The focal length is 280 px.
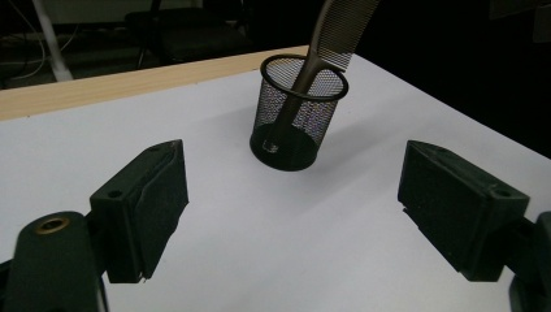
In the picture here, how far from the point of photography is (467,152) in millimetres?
422

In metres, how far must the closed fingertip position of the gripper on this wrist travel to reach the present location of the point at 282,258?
0.15

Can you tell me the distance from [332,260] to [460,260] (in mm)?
181

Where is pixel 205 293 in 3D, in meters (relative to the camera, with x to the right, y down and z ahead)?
(-0.051, 0.101, 0.207)

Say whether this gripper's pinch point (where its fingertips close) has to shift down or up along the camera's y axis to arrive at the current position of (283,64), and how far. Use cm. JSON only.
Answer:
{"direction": "up", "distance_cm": 10.2}

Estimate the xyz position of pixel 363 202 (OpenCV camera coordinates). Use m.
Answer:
(0.095, 0.050, 0.307)

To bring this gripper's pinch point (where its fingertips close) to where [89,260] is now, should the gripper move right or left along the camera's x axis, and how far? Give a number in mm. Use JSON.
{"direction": "left", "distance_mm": 46}

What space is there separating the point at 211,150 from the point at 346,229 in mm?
168

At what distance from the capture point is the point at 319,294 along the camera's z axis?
223 mm

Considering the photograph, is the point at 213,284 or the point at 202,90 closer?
the point at 213,284

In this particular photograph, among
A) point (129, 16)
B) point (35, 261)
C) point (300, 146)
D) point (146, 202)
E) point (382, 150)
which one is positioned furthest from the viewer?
point (129, 16)

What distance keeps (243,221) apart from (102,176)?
0.460 ft

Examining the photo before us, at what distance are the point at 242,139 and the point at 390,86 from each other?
13.65 inches

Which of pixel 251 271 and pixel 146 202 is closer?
pixel 146 202

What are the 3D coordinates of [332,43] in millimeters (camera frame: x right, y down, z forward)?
(60, -120, 298)

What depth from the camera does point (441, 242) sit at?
0.09m

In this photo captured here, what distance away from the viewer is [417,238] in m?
0.28

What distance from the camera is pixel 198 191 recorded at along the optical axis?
274 millimetres

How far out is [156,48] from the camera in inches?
38.96

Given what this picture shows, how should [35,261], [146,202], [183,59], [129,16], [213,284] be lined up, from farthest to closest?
[129,16], [183,59], [213,284], [146,202], [35,261]

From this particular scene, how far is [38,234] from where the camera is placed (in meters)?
0.06

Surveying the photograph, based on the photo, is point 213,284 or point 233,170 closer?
point 213,284

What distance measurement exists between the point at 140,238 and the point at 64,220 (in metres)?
0.02

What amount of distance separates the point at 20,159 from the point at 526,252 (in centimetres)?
35.3

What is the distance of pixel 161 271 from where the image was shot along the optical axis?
213 millimetres

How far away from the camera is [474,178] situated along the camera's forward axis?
77 millimetres

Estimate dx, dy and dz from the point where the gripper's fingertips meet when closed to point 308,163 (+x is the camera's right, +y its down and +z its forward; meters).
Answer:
(0.028, 0.006, 0.214)
